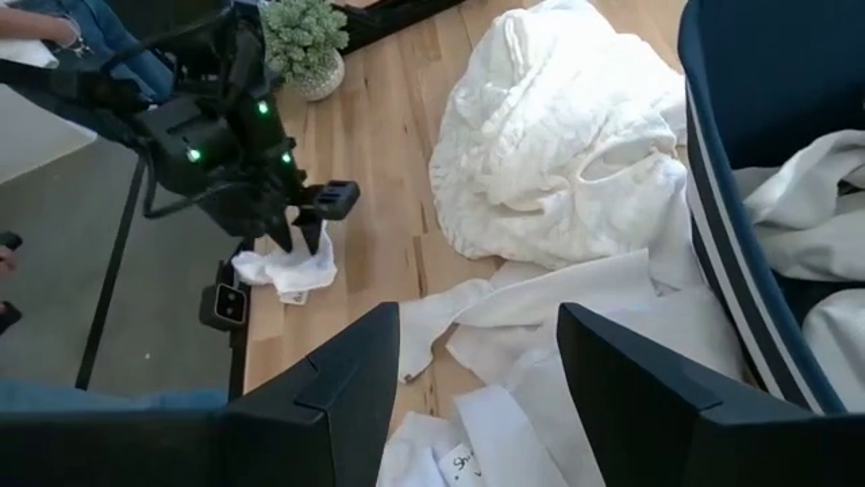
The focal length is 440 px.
Projected onto the approach axis, the distance from the fingertips to the white cloth @ (808, 222) comes to 16 cm.
Measured left/right from the fingertips, the white cloth @ (808, 222) sits 21 cm right.
